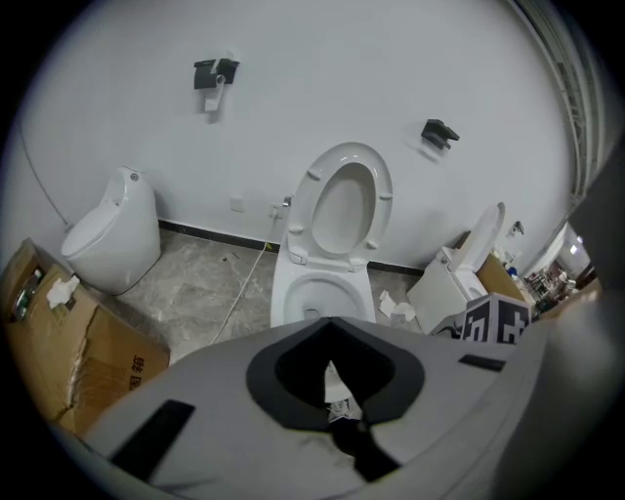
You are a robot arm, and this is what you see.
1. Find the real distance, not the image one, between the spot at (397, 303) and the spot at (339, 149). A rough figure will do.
I get 109 centimeters.
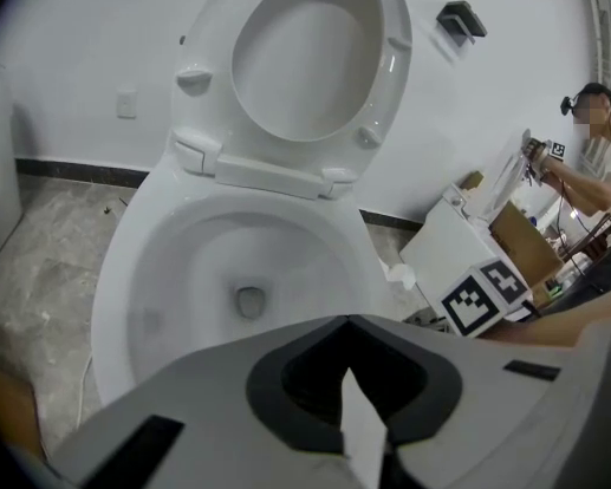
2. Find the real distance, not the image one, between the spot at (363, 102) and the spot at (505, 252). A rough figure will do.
I get 109 centimeters.
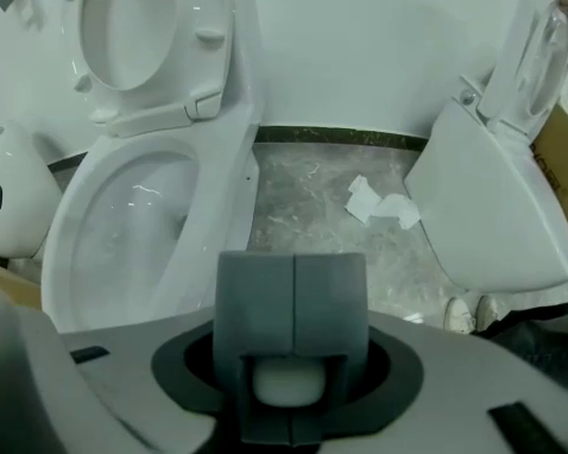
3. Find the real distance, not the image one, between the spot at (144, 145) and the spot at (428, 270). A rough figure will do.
I get 90 centimeters.
